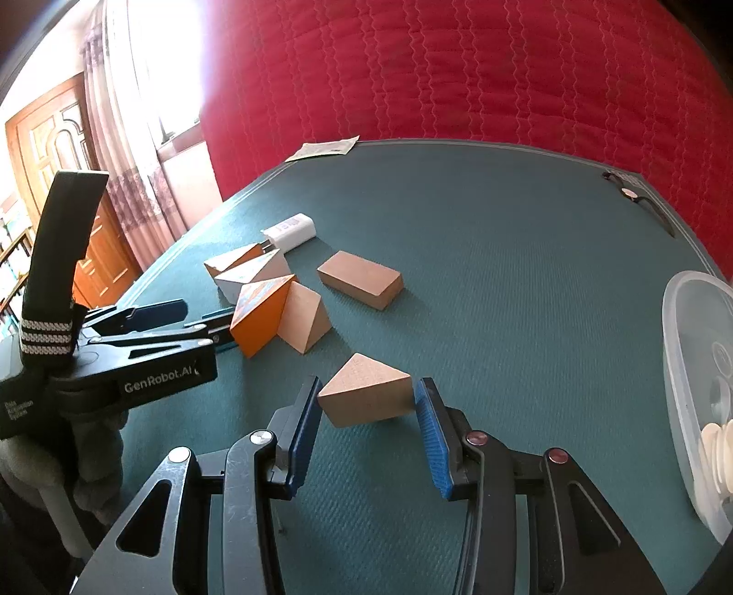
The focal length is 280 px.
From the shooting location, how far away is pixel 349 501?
0.10 m

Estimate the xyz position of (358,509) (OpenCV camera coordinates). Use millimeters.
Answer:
(-4, 87, 103)

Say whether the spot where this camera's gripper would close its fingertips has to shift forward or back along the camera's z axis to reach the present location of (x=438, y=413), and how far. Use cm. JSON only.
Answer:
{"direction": "back", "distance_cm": 4.0}

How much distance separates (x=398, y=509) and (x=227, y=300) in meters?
0.20

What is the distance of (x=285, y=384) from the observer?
155 millimetres

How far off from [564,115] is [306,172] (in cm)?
50.9

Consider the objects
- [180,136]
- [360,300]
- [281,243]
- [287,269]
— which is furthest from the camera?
[180,136]

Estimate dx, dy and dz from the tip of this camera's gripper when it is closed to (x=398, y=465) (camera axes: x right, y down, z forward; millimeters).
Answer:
(13, 34, -14)

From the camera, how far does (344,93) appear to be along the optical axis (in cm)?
48.9

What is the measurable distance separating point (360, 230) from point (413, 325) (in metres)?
0.13

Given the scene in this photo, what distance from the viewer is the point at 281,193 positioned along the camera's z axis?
1.250 ft

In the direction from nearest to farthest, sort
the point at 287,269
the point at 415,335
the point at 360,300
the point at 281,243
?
the point at 415,335
the point at 360,300
the point at 287,269
the point at 281,243

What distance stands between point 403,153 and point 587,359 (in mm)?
424

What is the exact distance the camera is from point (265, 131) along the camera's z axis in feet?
2.03

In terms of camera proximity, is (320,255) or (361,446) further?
(320,255)

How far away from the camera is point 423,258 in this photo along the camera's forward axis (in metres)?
0.21

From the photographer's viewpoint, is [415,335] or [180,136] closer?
[415,335]

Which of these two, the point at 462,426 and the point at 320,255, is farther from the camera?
the point at 320,255

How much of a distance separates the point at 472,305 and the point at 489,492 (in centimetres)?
13.5

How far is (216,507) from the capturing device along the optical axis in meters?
0.10

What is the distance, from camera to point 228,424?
0.14m

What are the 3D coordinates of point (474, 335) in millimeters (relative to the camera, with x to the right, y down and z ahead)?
(63, 14, 158)

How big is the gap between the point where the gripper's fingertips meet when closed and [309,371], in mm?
46

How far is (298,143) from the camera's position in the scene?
61.3cm

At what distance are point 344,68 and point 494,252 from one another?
1.831 feet

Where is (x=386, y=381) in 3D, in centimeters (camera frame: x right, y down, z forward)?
(0.7, 2.7, 10.8)

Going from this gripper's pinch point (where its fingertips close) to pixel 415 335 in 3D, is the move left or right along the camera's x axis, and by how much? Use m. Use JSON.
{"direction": "right", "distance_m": 0.027}
